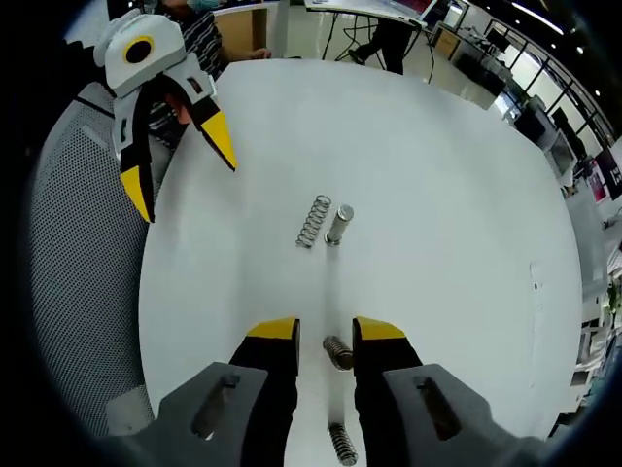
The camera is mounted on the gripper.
[request] Determine whether the spot at pixel (425, 169) is positioned farther from the camera than the spot at pixel (443, 291).
[reply] Yes
[request] does the spot at pixel (256, 92) sit further than 380 millimeters away from the lens
[reply] No
[request] Is the spot at pixel (305, 149) less than 100 millimeters out from the lens?
[reply] No
[request] Find the distance between the spot at pixel (443, 291) and the spot at pixel (425, 169).
[reply] 160 millimeters
[request] Give the 3D distance separating the spot at pixel (256, 92) and the spot at pixel (200, 291).
[reply] 301 millimeters
[request] Is distance camera to the spot at pixel (250, 185) smaller than 90 millimeters?
[reply] No
[request] Calculate the distance from the spot at pixel (250, 185) to the spot at pixel (305, 149).
[reply] 79 millimeters
